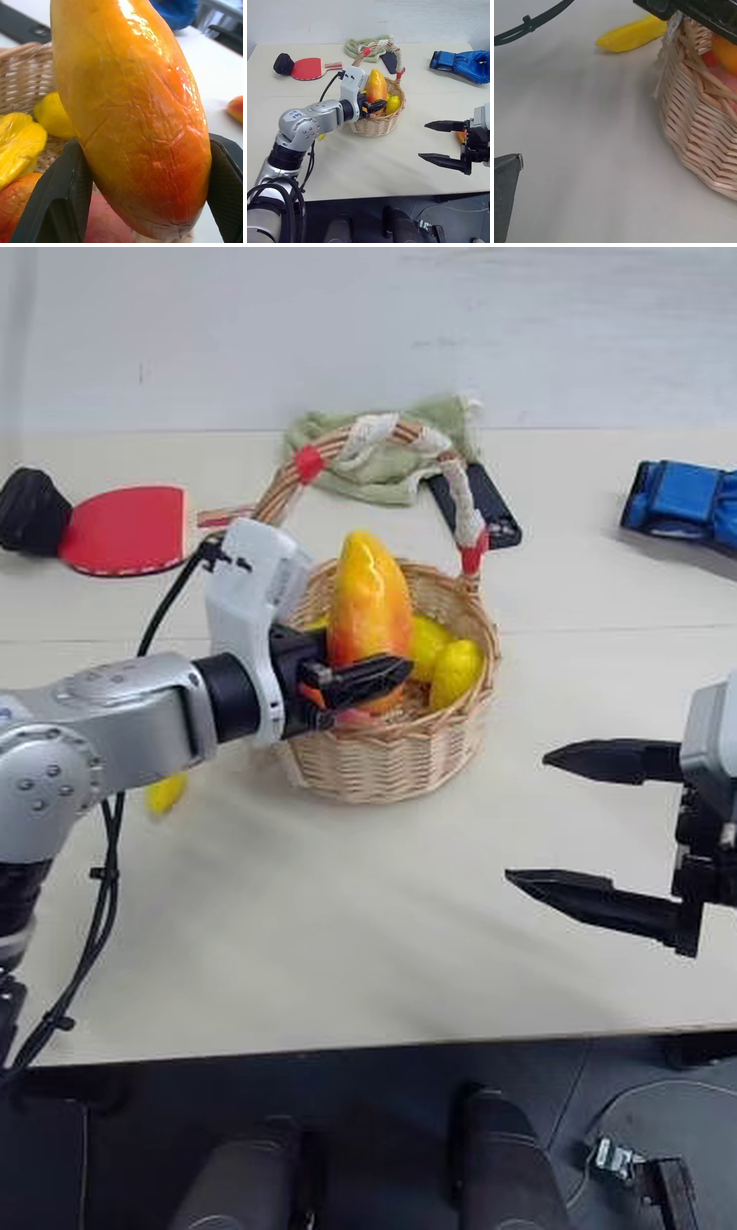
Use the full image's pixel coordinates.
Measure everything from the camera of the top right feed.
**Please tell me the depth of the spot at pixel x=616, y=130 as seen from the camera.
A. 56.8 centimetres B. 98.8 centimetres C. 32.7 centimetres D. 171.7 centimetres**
C.

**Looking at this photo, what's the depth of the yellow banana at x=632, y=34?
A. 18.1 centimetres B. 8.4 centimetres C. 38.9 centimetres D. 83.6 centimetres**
C.

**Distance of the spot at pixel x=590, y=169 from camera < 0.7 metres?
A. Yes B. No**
A.

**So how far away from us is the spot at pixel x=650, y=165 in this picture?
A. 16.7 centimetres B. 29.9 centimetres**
B.

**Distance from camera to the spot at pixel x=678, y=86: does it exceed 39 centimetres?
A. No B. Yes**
A.

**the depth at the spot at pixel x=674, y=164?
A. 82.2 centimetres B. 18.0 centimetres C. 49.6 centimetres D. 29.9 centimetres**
D.

